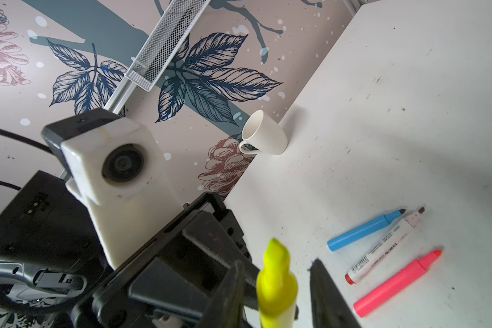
Given the pink pen at pixel (416, 268) and the yellow pen at pixel (276, 280), the closer one to the gripper is the yellow pen.
To grasp the blue pen at pixel (375, 225), the jaws have to slide right.
Projected onto the approach axis, the distance from the fingertips to the blue pen at pixel (375, 225) comes to 0.151 m.
